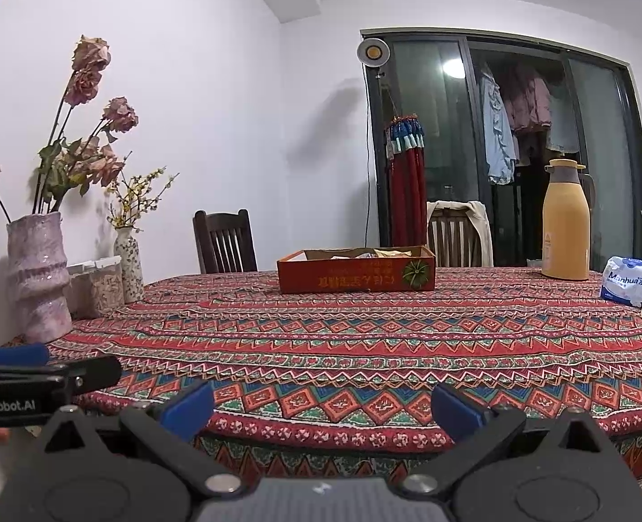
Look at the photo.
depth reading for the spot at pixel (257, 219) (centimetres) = 176
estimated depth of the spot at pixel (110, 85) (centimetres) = 75
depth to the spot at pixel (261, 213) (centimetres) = 180
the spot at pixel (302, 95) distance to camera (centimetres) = 218
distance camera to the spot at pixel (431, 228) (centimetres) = 182
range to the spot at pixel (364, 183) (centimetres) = 220
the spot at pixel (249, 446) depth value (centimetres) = 22
